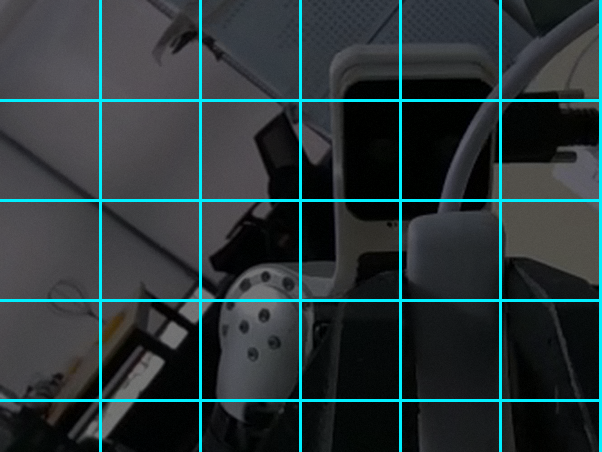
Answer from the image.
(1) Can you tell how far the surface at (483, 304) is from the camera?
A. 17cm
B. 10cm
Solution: B
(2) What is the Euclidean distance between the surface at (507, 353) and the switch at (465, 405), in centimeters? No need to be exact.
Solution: 1cm
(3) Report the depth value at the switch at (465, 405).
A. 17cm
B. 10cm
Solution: B
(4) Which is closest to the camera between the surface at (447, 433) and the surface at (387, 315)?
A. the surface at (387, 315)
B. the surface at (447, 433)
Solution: A
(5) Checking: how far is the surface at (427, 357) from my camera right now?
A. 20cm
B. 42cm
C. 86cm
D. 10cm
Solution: D
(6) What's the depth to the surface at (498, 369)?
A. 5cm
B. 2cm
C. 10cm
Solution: C
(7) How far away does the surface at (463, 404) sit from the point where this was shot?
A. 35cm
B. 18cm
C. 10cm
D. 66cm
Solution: C
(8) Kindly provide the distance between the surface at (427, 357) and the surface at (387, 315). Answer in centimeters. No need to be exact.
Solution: 2cm
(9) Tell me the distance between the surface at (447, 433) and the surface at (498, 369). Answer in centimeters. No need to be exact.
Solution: 1cm
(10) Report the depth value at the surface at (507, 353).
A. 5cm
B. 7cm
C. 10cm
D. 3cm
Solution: C
